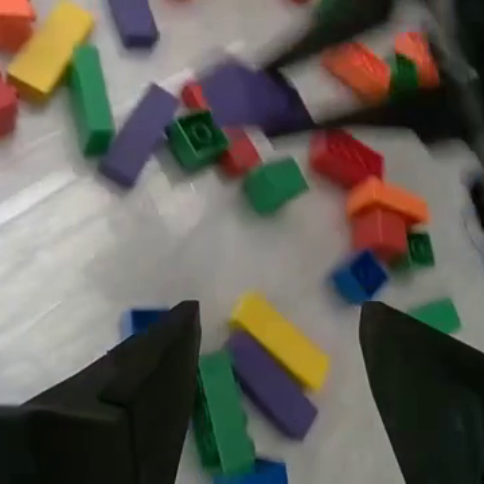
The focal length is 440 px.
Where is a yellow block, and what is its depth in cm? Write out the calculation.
Position in the image: (280, 340)
Endpoints: (236, 302), (326, 377)
Span in pixels = √((326 − 236)² + (377 − 302)²) = 117 px
True span ≈ 8.1 cm
Distance from the camera = focal length × true span / span in pixels = 440 × 8.1 / 117 = 30.5 cm
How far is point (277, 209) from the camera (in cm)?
34.3
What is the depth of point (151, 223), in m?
0.288
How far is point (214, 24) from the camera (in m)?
0.372
